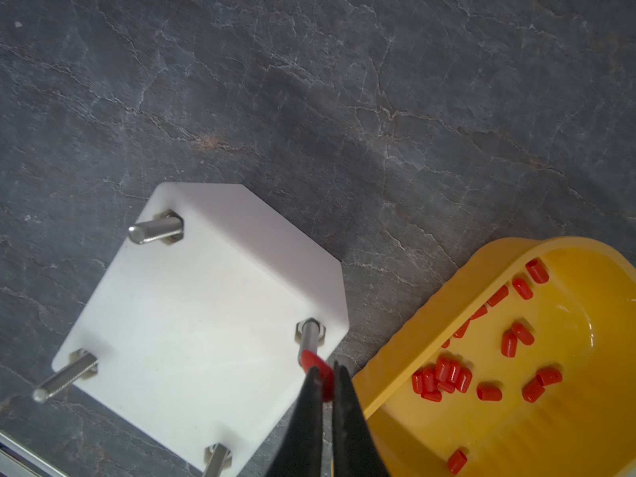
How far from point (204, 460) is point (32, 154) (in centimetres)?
26.7

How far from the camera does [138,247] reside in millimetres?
123

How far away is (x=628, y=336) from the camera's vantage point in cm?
20.8

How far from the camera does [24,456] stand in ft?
0.929

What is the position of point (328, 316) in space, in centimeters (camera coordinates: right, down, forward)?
(0.5, 3.4, 12.7)

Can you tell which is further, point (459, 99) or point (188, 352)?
point (459, 99)

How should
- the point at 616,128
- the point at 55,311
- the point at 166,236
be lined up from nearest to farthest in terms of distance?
the point at 166,236 → the point at 616,128 → the point at 55,311

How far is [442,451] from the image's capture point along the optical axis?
260mm

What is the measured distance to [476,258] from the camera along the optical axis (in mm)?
213

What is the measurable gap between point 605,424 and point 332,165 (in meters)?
0.291

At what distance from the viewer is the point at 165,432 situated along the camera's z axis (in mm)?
140

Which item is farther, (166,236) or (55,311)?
(55,311)

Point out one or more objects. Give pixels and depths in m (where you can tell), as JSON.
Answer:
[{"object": "yellow tray", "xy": [559, 243]}, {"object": "screw", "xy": [311, 334], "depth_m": 0.119}]

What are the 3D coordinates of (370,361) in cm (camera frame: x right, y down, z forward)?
(4.7, 10.1, 23.9)

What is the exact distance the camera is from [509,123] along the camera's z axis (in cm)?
21.1

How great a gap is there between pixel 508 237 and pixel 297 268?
0.192 meters

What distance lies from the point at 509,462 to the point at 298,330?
0.262 metres

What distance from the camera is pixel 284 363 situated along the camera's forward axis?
0.131 metres
